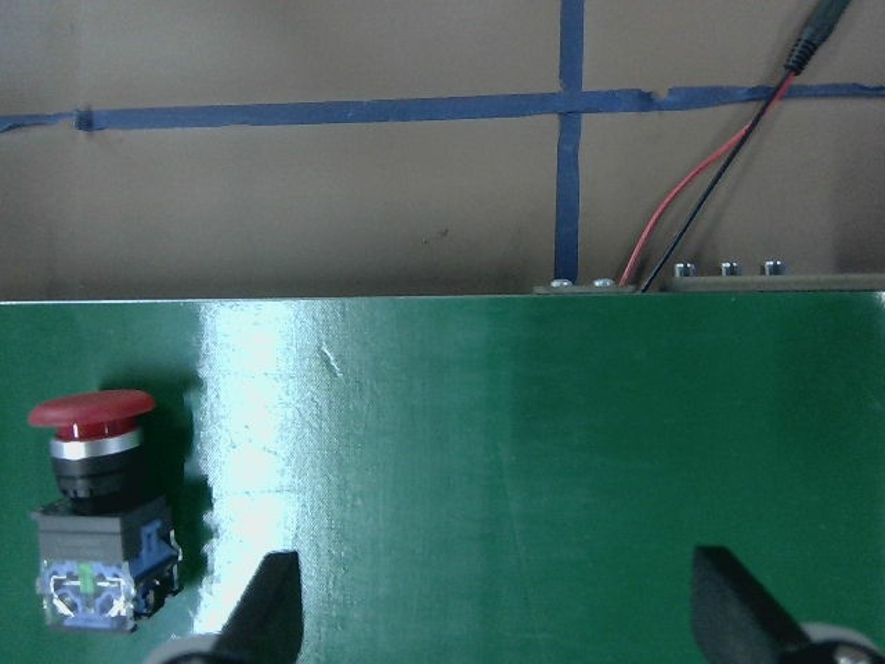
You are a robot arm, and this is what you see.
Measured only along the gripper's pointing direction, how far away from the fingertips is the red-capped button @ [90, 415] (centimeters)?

Still 6.5 cm.

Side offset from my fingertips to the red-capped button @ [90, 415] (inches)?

Best guess: 5.3 in to the left.

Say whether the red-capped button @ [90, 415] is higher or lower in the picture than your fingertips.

In the picture, the red-capped button @ [90, 415] appears higher than the fingertips.

